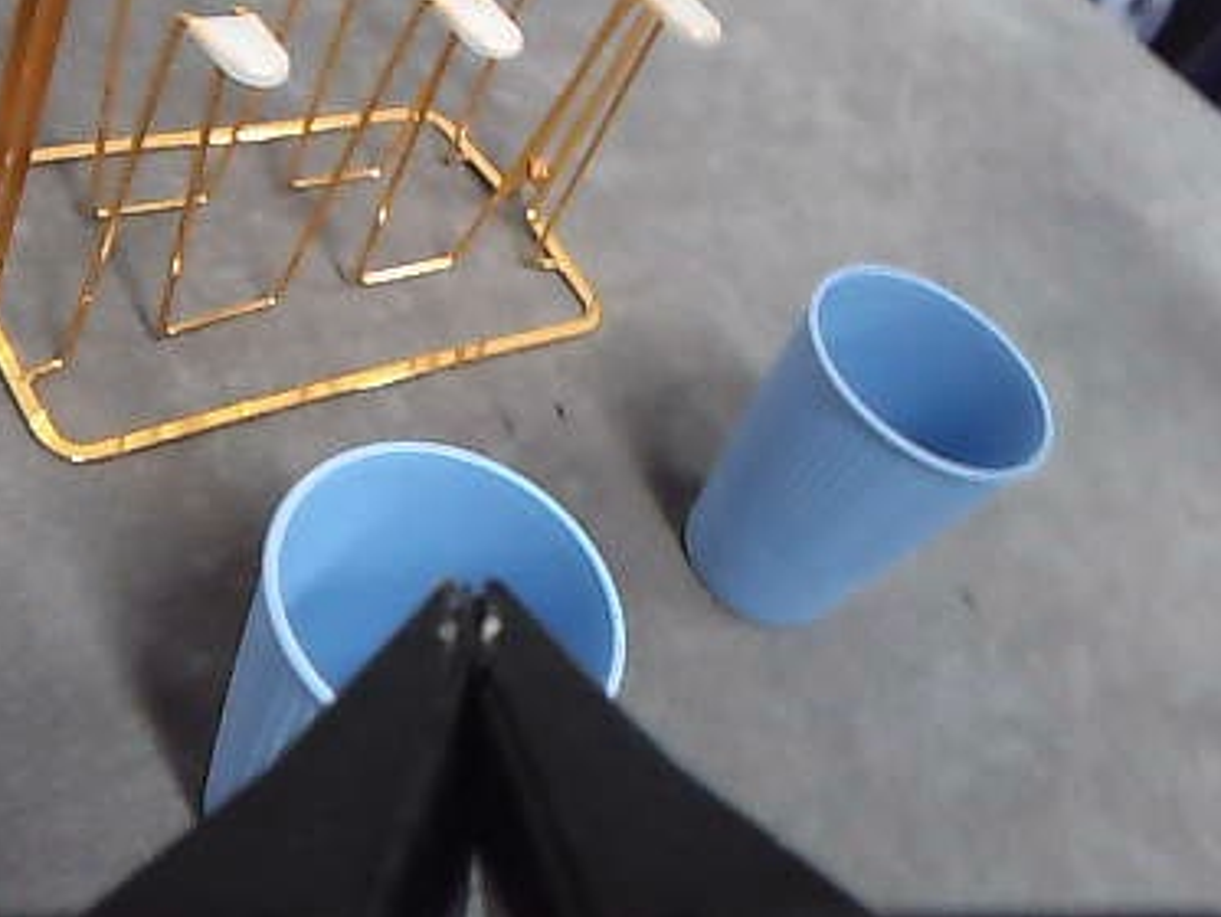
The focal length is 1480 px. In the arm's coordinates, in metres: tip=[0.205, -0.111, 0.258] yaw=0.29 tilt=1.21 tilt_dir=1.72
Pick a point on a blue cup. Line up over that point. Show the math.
Blue cup: pixel (397, 519)
Going straight down, the gripper lands: below the picture
Offset right in the picture ≈ 0.041 m
Offset up in the picture ≈ 0.156 m
Picture right, in the arm's axes = (cos(yaw), sin(yaw)) = (cos(0.29), sin(0.29)) = (0.958, 0.286)
Picture up, in the arm's axes = (-sin(yaw), cos(yaw)) = (-0.286, 0.958)
Move = offset right × picture right + offset up × picture up = 0.041 × (0.958, 0.286) + 0.156 × (-0.286, 0.958) = (-0.005, 0.161) m
Target = tip + move = (0.205, -0.111) + (-0.005, 0.161) = (0.200, 0.050) m
Distance to move = √((-0.005)² + 0.161²) = 0.161 m
Lined up already (within 0.02 m)? 0.161 ≥ 0.02, so no
